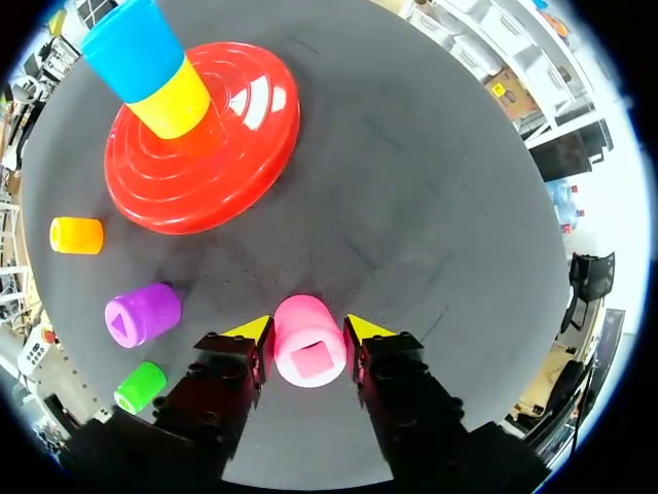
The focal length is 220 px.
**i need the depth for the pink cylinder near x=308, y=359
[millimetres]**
It's 82 millimetres away.

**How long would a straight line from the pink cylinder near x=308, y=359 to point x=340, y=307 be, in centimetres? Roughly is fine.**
My estimate is 6 centimetres.

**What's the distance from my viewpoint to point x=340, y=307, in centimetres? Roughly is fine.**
About 14 centimetres from the camera.

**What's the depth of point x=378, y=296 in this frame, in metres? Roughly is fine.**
Roughly 0.14 metres.

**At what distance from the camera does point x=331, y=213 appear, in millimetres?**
Approximately 142 millimetres.

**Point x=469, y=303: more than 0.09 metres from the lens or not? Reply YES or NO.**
YES.

